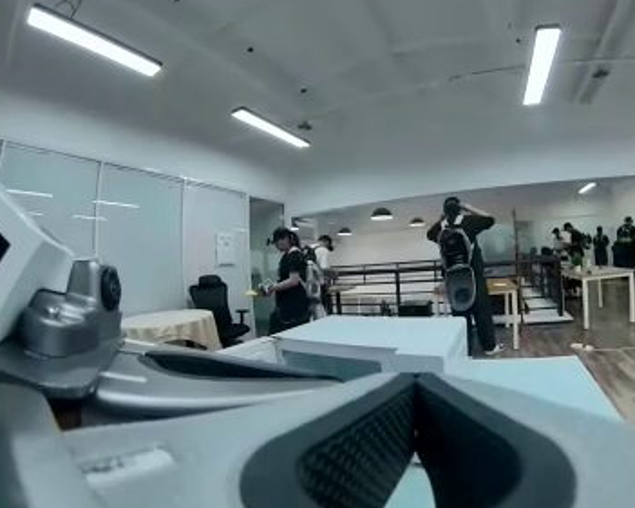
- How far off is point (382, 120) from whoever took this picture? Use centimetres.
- 416.4 cm.
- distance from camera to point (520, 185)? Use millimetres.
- 3030 mm.
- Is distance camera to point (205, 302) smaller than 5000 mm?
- Yes.
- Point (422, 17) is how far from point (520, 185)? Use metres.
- 2.577 m.
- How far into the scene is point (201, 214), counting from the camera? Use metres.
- 3.789 m.
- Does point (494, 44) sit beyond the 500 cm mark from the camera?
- No.
